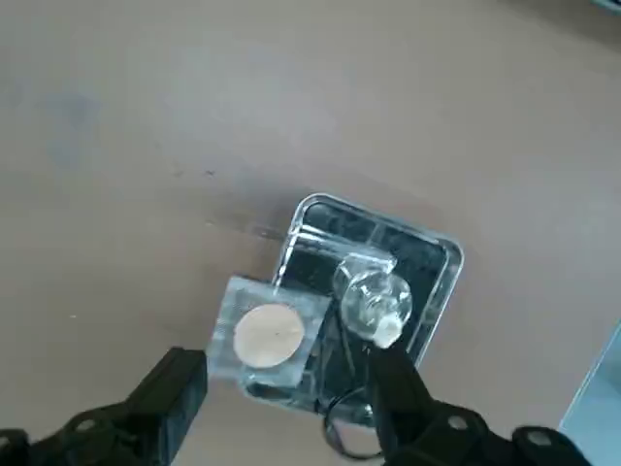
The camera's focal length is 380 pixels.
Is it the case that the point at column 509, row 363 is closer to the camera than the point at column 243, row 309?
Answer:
No
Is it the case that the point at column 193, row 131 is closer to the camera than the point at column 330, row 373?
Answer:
Yes
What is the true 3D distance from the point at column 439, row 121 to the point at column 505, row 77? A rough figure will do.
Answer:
9 centimeters
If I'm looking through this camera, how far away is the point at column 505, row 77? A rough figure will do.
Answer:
41 centimeters
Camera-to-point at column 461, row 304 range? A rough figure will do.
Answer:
47 centimeters
